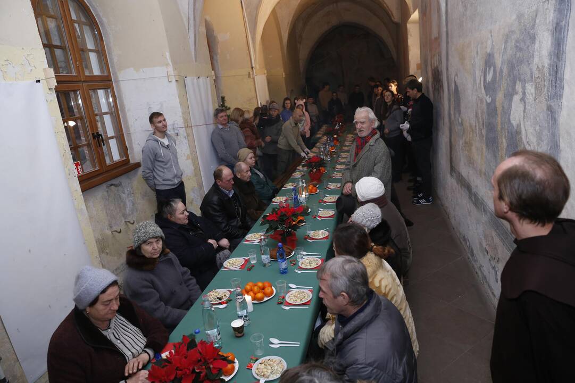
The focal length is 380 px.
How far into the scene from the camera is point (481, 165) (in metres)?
4.01

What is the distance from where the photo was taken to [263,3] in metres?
12.4

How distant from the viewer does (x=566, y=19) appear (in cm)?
202

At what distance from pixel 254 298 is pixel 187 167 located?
4.82 meters

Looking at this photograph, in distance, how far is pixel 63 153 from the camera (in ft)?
13.0

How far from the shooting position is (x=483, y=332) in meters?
3.60

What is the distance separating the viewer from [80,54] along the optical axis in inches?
230

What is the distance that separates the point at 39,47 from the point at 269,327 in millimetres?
3435

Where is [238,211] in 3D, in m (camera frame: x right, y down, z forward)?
(-0.66, 0.27, 5.15)

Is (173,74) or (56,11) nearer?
(56,11)

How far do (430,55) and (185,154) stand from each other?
16.5ft

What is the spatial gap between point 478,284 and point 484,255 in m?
0.44

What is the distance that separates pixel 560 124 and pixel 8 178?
164 inches

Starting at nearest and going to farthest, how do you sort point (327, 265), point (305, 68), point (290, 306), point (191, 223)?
point (327, 265) → point (290, 306) → point (191, 223) → point (305, 68)

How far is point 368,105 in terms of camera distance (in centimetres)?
1941

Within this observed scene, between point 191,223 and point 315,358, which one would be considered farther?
point 191,223

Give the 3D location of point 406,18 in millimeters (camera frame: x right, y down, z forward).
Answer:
(3429, -4983, 11031)

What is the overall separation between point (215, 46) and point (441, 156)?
8112mm

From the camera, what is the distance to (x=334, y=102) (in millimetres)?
15375

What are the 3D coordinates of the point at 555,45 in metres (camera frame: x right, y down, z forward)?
(1.52, -0.83, 2.18)

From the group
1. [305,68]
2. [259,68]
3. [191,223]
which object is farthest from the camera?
[305,68]

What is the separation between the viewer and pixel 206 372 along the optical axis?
201 cm

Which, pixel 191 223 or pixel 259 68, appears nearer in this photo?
pixel 191 223
